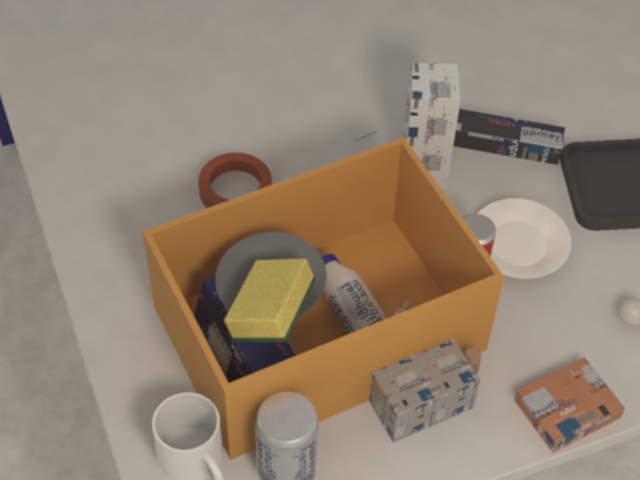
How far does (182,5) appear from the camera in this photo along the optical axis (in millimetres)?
2047

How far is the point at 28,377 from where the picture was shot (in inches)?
95.26

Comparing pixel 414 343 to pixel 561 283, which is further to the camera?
pixel 561 283

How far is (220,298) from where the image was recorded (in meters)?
1.530

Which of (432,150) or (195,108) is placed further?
(195,108)

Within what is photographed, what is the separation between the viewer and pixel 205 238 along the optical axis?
5.229 feet

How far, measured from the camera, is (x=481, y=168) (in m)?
1.839

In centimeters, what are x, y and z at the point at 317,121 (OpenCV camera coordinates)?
(-0.4, -18.5, 189.1)

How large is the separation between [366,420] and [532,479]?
2.766 ft

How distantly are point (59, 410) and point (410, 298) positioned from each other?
3.194ft

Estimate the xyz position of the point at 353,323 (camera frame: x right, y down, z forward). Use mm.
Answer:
(44, 111, 1601)

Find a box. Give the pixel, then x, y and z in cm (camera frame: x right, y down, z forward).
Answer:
(509, 136), at (28.6, -15.6, 182.7)

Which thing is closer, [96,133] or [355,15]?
[96,133]

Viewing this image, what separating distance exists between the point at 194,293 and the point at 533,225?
0.504 metres

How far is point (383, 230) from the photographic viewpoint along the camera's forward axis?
1758mm

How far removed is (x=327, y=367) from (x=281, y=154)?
0.480 meters

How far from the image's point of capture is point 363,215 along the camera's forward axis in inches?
67.97

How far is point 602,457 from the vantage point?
2338 mm
